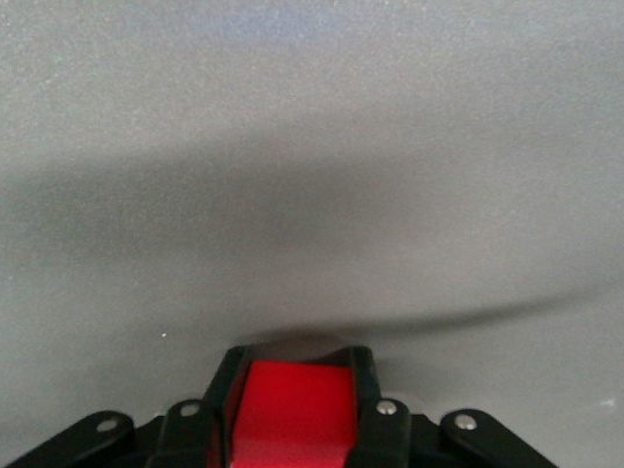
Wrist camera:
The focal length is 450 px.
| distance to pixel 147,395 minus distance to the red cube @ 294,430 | 0.035 metres |
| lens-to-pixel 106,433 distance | 0.107 metres |
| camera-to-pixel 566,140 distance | 0.131 metres |
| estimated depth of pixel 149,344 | 0.152 metres |
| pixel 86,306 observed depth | 0.147 metres |
